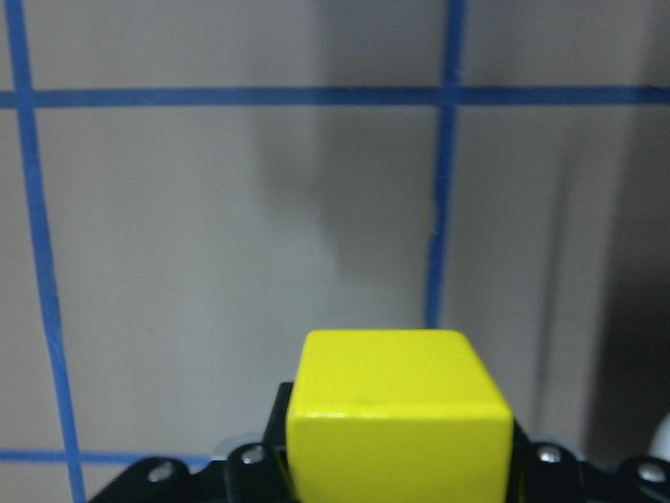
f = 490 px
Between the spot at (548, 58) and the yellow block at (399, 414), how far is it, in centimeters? 22.6 centimeters
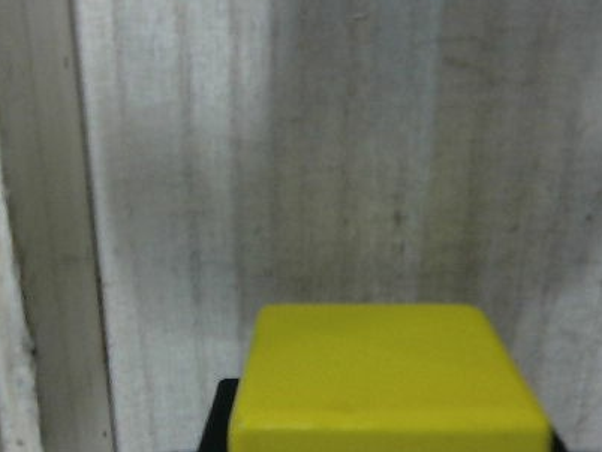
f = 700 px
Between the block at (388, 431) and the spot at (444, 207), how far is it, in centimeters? 6.0 centimeters
